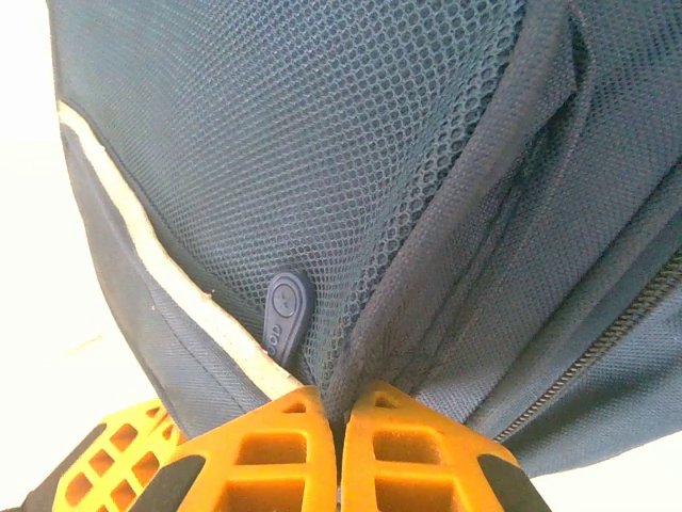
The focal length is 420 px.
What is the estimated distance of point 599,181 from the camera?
0.09 meters

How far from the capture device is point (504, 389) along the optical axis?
112 millimetres

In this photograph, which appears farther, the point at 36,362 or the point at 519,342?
the point at 36,362

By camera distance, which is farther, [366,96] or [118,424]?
[118,424]

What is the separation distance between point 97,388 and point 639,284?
2.373 feet

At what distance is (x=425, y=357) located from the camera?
9.9 centimetres

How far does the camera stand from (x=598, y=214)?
3.56 inches

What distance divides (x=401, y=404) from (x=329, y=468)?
0.92 inches

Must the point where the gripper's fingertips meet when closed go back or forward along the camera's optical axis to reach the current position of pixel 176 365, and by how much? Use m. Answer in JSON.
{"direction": "forward", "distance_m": 0.044}

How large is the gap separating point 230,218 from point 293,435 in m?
0.06

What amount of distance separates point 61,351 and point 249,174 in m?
0.65

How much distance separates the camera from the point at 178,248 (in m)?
0.13

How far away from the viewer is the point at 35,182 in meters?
0.52

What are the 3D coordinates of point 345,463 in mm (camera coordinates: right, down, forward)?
(1, 31, 62)

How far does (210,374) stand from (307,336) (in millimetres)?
44

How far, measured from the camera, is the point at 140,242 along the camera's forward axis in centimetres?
13.8

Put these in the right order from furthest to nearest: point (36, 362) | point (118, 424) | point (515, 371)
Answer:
point (36, 362) > point (118, 424) > point (515, 371)

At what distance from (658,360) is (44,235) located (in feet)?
2.28

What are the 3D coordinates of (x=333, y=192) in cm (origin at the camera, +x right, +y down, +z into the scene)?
(-0.1, -1.3, 8.9)

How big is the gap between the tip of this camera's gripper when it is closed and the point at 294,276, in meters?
0.03

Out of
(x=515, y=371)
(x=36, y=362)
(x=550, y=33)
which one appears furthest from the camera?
(x=36, y=362)

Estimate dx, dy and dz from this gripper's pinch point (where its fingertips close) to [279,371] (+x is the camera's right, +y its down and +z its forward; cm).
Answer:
(-1.5, -0.6, 0.6)

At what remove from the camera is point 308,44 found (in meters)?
0.09

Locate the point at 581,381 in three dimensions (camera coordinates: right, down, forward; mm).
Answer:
(69, 36, 118)

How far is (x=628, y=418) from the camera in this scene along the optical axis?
12.4 centimetres

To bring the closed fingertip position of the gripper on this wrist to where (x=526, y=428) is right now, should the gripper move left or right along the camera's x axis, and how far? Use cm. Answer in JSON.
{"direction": "right", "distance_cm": 5.7}

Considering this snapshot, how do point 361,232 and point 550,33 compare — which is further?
point 361,232
